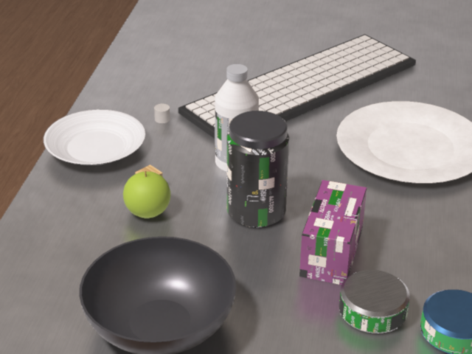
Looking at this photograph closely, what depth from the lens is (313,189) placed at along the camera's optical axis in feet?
4.535

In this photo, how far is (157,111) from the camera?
4.986 ft

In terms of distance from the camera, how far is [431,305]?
3.710ft

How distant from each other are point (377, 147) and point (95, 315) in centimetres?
56.0

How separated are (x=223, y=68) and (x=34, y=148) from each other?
57.61 inches

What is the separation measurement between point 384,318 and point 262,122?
0.314 meters

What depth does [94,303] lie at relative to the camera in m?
1.139

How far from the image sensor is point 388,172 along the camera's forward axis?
1397mm

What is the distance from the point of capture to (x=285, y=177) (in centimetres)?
128.3

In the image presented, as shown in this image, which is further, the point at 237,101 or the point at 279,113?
the point at 279,113

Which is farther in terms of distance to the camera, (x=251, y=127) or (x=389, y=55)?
(x=389, y=55)

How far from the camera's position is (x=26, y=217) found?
4.343ft

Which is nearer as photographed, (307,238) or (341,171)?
(307,238)

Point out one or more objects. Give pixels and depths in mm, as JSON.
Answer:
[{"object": "box", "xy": [332, 232], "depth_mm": 1184}, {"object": "keyboard", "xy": [312, 80], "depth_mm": 1613}]

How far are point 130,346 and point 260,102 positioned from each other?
0.610 m

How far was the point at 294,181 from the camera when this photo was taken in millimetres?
1399

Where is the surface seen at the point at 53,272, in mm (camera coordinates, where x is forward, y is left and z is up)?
(1229, 239, -125)

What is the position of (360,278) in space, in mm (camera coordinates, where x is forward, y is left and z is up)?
(1170, -155, -127)
